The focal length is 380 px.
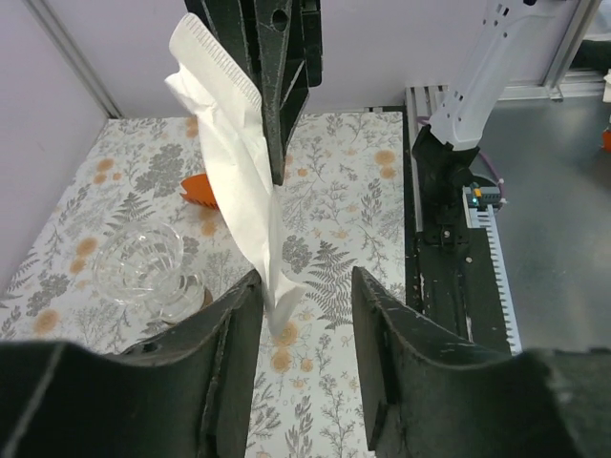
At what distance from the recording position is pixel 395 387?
0.07m

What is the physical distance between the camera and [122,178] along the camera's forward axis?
79.2 cm

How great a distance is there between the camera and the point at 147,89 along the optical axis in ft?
2.93

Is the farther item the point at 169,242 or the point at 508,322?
the point at 508,322

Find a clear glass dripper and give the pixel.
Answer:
(143, 267)

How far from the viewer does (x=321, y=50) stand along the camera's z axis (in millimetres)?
228

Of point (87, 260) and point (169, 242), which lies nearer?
point (169, 242)

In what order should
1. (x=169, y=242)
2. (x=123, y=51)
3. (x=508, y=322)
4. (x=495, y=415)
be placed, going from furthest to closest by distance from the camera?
1. (x=123, y=51)
2. (x=508, y=322)
3. (x=169, y=242)
4. (x=495, y=415)

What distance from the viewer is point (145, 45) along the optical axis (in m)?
0.80

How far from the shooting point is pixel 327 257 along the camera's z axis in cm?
62.5

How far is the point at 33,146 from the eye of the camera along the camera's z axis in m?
0.74

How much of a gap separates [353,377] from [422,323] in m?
0.46

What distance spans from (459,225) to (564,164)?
246mm

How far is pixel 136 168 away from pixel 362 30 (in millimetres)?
551

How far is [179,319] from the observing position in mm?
470

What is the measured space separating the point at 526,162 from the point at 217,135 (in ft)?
2.27

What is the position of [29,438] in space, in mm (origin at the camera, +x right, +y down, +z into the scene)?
(-23, 17, 30)

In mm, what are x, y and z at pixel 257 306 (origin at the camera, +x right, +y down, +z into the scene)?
(-17, 25, 121)
